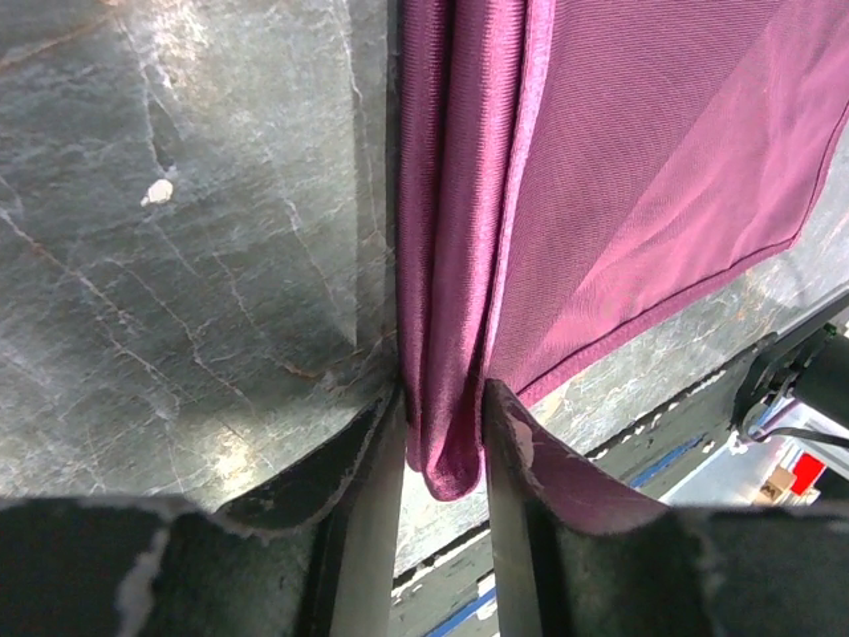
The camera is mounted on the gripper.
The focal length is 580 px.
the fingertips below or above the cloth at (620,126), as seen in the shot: below
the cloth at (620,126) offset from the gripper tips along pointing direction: 5.3 centimeters
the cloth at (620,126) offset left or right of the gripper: right 4.7 centimeters
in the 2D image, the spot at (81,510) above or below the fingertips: below
